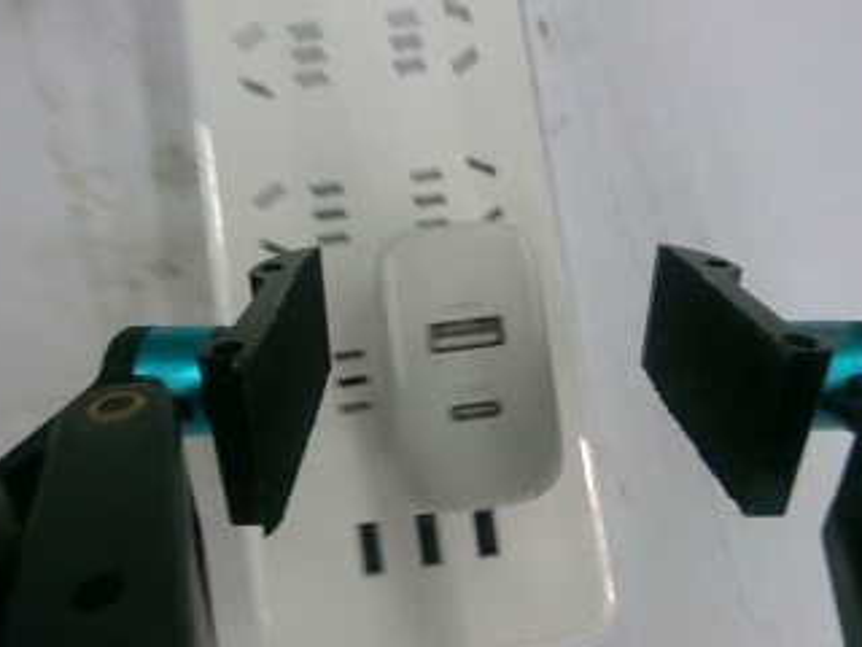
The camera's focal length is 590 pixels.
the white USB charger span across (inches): 1.5
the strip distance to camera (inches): 5.7
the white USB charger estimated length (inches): 2.6
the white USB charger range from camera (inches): 5.4
